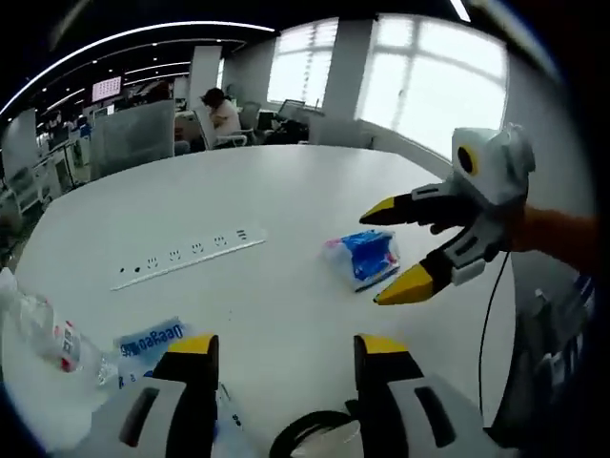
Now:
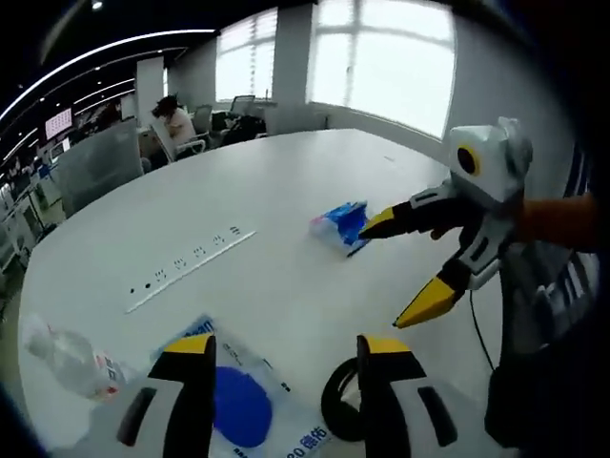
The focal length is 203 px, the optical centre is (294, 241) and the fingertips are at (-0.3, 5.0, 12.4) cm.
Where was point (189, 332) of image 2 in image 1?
[155, 331]
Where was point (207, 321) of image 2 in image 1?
[177, 325]
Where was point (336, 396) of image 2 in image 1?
[290, 446]
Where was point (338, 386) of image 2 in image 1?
[295, 437]
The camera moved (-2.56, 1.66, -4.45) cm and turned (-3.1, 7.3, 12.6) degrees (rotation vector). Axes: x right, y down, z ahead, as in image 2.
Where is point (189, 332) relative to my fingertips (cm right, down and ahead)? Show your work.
In image 1: (155, 331)
Lens distortion: too large to triangulate
Estimated depth ≈ 20.9 cm
Right of the camera ≈ -13.1 cm
Down from the camera ≈ 11.2 cm
Offset = (right, down, depth) − fingertips = (-13.1, 11.2, 20.9) − (-0.3, 5.0, 12.4) = (-12.8, 6.2, 8.5) cm
Would closing now pinch that exact spot? no
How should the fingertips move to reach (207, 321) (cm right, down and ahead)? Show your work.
In image 1: (177, 325)
Lens distortion: too large to triangulate
Estimated depth ≈ 22.7 cm
Right of the camera ≈ -11.1 cm
Down from the camera ≈ 10.0 cm
Offset = (right, down, depth) − fingertips = (-11.1, 10.0, 22.7) − (-0.3, 5.0, 12.4) = (-10.8, 5.0, 10.3) cm
Would closing now pinch that exact spot? no
